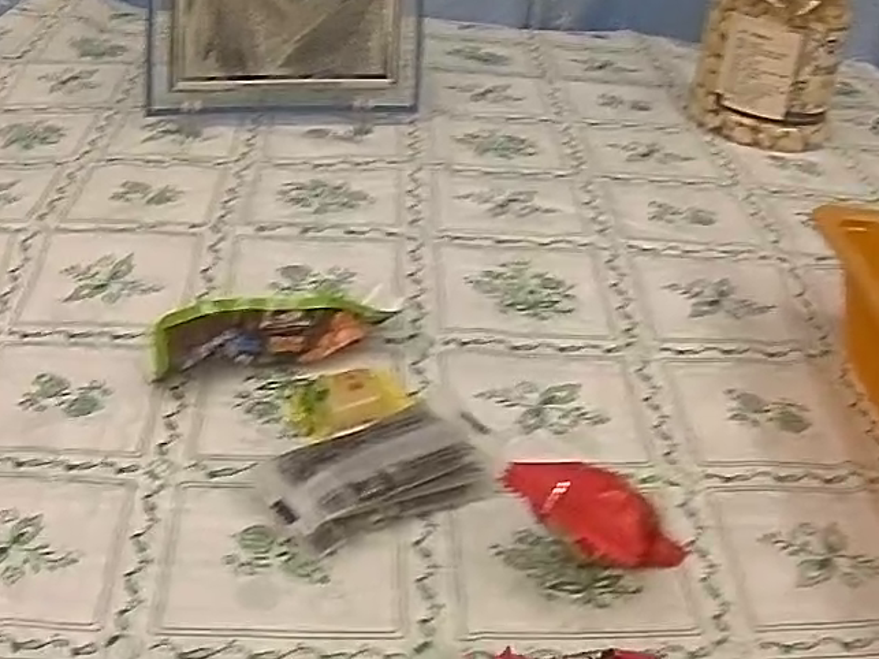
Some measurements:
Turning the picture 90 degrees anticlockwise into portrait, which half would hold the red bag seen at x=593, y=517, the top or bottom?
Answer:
top
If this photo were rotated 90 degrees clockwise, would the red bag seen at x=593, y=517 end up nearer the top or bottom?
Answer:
bottom
